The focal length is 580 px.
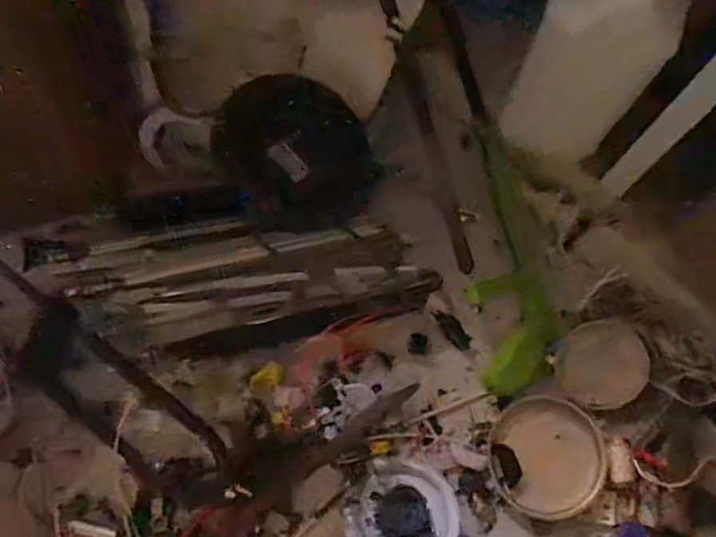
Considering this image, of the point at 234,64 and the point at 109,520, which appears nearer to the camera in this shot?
the point at 109,520

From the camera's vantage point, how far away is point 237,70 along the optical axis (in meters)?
0.598

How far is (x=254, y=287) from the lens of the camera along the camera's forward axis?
60.1 centimetres

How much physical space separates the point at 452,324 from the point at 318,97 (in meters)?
0.279

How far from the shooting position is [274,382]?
574 mm

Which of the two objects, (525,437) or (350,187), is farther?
(350,187)

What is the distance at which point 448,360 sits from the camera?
598 millimetres

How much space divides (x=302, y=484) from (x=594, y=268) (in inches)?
14.45

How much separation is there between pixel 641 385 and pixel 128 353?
1.669 ft

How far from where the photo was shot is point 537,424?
1.862 feet

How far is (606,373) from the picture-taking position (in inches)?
22.83

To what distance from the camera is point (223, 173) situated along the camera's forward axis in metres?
0.630

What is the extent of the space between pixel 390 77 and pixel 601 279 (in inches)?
11.85

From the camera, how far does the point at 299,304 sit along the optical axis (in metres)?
0.599

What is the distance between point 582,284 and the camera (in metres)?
0.596

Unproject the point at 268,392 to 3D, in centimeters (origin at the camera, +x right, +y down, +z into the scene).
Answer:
(-8.8, 12.3, 57.2)

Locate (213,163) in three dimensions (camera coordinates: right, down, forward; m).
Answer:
(-0.157, -0.114, 0.626)

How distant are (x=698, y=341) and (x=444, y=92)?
359 millimetres

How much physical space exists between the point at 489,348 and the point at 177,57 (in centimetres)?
43.8

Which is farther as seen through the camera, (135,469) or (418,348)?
(418,348)

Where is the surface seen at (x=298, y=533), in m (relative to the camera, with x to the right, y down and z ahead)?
(-0.056, 0.251, 0.544)
